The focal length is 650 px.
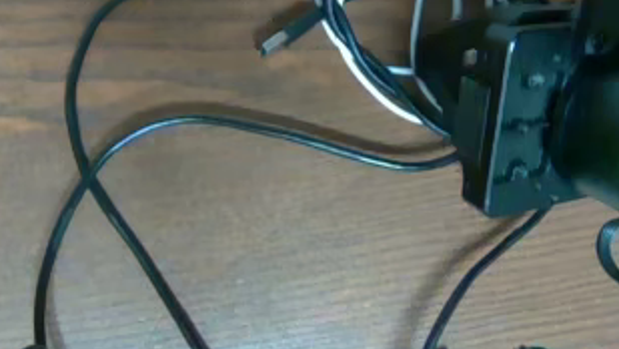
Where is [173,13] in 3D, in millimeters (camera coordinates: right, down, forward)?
(-64, -76, 301)

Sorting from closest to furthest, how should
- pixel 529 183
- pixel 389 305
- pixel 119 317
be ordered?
pixel 529 183 → pixel 119 317 → pixel 389 305

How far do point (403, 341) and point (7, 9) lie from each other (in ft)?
0.773

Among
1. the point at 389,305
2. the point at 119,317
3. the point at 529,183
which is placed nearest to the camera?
the point at 529,183

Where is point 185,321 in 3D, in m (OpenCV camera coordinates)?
(-0.054, 0.064, 0.284)

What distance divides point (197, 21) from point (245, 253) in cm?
11.1

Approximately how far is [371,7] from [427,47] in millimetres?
45

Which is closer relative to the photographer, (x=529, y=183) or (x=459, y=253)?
(x=529, y=183)

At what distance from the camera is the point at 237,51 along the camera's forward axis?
0.304 meters

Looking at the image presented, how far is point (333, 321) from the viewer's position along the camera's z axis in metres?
0.297

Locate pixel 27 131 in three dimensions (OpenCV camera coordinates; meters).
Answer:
(-0.125, -0.019, 0.283)

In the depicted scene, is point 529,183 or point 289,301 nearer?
point 529,183

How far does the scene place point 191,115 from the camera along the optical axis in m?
0.295

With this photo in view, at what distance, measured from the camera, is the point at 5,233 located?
0.906 feet

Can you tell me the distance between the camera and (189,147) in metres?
0.295

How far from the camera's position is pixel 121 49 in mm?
295

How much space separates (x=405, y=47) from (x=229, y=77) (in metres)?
0.088

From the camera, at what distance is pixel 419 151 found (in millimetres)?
314

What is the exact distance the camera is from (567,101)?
209mm

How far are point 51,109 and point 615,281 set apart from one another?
0.280 meters

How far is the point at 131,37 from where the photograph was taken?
296 millimetres

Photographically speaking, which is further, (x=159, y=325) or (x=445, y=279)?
(x=445, y=279)

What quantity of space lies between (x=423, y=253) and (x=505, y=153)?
10.5cm
